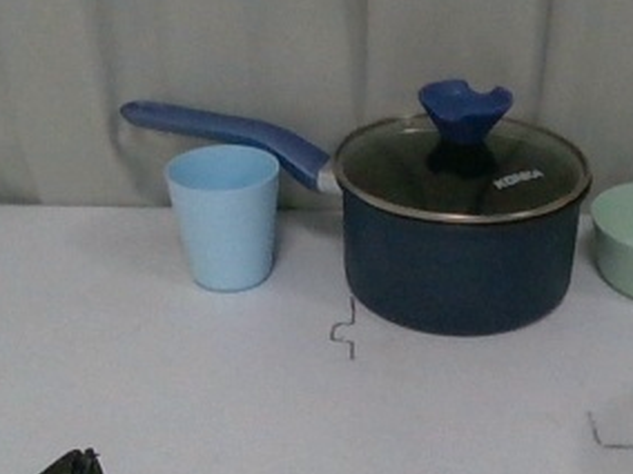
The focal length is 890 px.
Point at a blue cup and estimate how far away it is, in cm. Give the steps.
Location: (221, 183)
Edges: (222, 145), (222, 290)
Span in the image = 290 - 145 = 145 px
True span: about 10.3 cm
Depth = focal length * true span / span in the image = 890 * 10.3 / 145 = 63.2 cm
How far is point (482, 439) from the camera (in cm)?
49.5
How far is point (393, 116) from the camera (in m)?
0.63
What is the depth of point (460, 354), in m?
0.56
